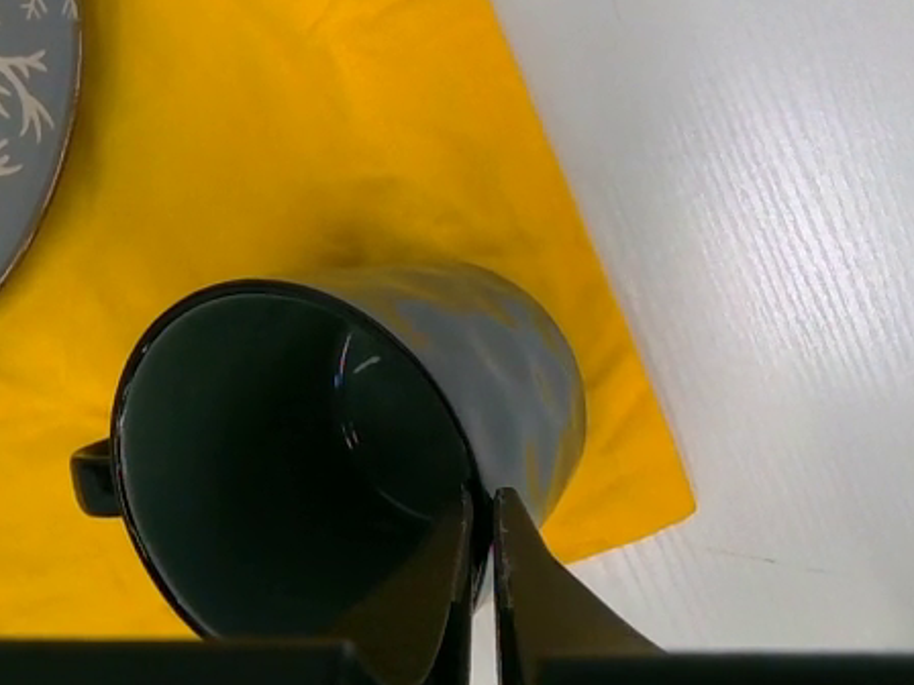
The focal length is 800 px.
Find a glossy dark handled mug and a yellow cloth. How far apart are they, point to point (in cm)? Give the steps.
Glossy dark handled mug: at (296, 433), depth: about 22.3 cm
Yellow cloth: at (305, 102), depth: about 22.7 cm
Difference in the image plane: about 9.4 cm
Depth difference = 22.7 - 22.3 = 0.4 cm
Distance = sqrt(difference in the image plane^2 + depth difference^2) = sqrt(9.4^2 + 0.4^2) = 9.4 cm
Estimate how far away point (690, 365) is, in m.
0.242
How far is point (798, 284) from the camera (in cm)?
23.5
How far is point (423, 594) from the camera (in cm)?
9.5
